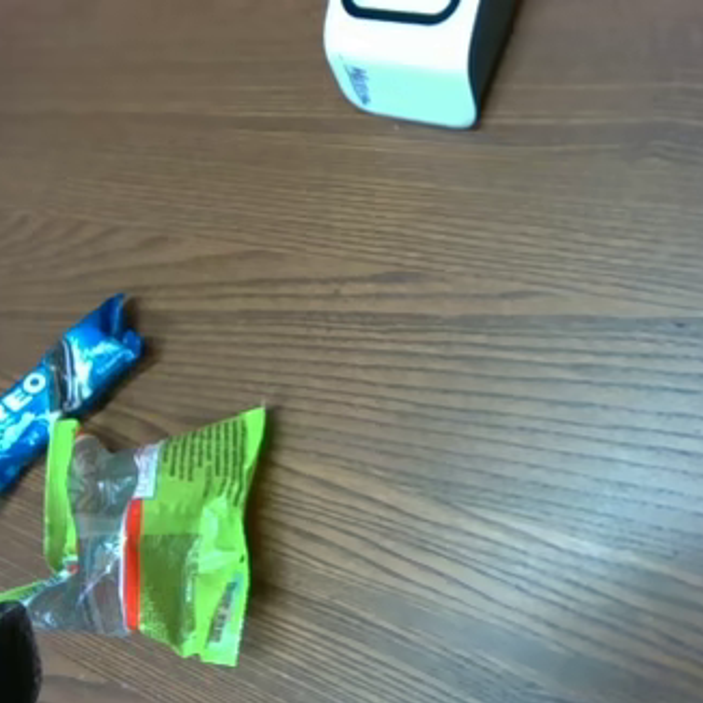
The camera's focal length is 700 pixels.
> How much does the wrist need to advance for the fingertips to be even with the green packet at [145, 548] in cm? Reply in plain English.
Around 23.4 centimeters to go.
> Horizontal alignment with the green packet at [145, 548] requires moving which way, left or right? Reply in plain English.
Should be left.
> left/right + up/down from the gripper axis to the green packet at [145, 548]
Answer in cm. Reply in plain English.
Go 12.3 centimeters left and 16.6 centimeters down.
